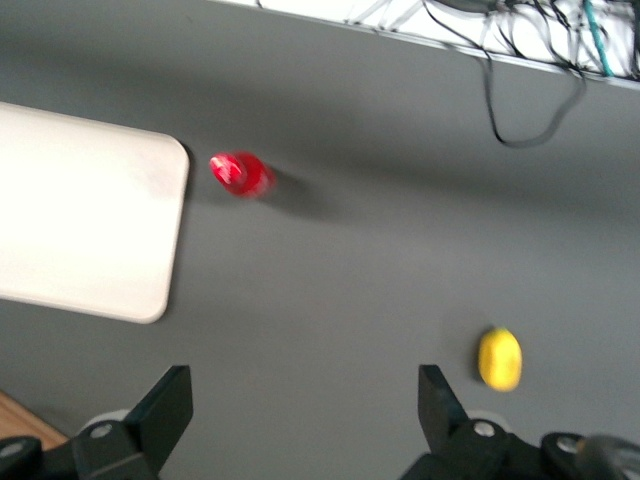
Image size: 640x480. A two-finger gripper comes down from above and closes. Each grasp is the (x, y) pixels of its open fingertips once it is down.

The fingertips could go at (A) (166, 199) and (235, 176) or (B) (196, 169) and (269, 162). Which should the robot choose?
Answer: B

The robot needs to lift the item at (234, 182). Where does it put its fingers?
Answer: [[203, 192], [270, 165]]

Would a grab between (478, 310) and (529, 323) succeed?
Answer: No

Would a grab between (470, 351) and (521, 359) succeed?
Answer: Yes

